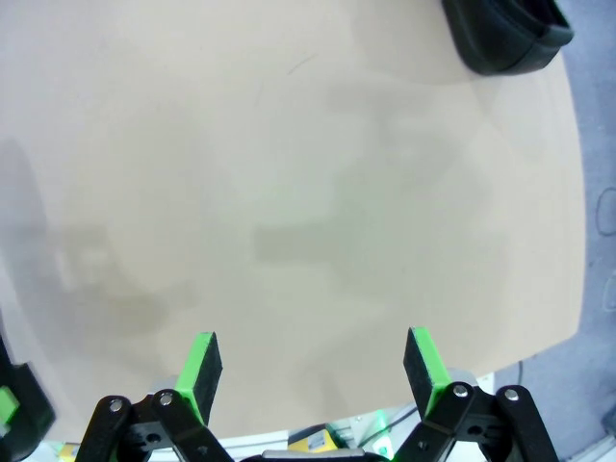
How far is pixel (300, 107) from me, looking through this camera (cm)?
It's 25.6 cm away.
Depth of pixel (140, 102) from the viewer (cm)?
24.9 cm or so.
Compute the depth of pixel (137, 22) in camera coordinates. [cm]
Maybe 23.1 cm.
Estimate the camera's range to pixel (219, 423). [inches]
Estimated at 13.1 in.
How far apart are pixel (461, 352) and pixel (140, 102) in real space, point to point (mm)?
It's about 377 mm.
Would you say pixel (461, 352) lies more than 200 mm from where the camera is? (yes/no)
yes
